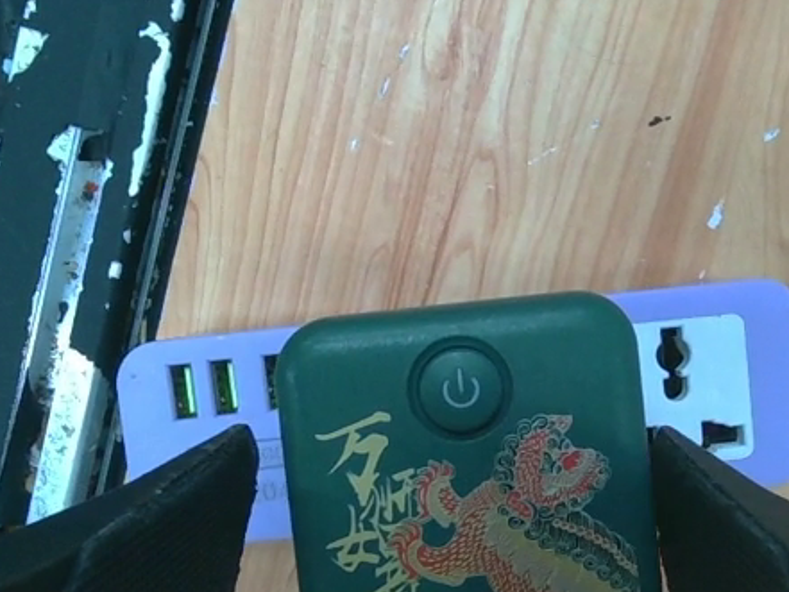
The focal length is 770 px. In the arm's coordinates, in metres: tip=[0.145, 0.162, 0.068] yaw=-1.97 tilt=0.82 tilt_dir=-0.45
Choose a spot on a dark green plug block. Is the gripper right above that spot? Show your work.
Dark green plug block: pixel (464, 426)
Where the gripper would land: (450, 443)
Offset right in the image ≈ 0.001 m
Offset up in the image ≈ 0.009 m
Image right, in the arm's axes = (cos(yaw), sin(yaw)) = (cos(-1.97), sin(-1.97)) = (-0.389, -0.921)
Image up, in the arm's axes = (-sin(yaw), cos(yaw)) = (0.921, -0.389)
Move = offset right * image right + offset up * image up = 0.001 * (-0.389, -0.921) + 0.009 * (0.921, -0.389) = (0.008, -0.004) m
New position = tip + move = (0.145, 0.162) + (0.008, -0.004) = (0.153, 0.158) m
Length of the move = sqrt(0.008^2 + (-0.004)^2) = 0.009 m
Lined up (within 0.02 m)? 0.009 < 0.02, so yes
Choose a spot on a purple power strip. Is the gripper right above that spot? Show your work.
Purple power strip: pixel (163, 435)
Where the gripper would land: (450, 443)
Offset right in the image ≈ -0.065 m
Offset up in the image ≈ -0.003 m
Image right, in the arm's axes = (cos(yaw), sin(yaw)) = (cos(-1.97), sin(-1.97)) = (-0.389, -0.921)
Image up, in the arm's axes = (-sin(yaw), cos(yaw)) = (0.921, -0.389)
Move = offset right * image right + offset up * image up = -0.065 * (-0.389, -0.921) + (-0.003) * (0.921, -0.389) = (0.023, 0.061) m
New position = tip + move = (0.145, 0.162) + (0.023, 0.061) = (0.168, 0.223) m
Length of the move = sqrt(0.023^2 + 0.061^2) = 0.065 m
Lined up (within 0.02 m)? 0.065 >= 0.02, so no
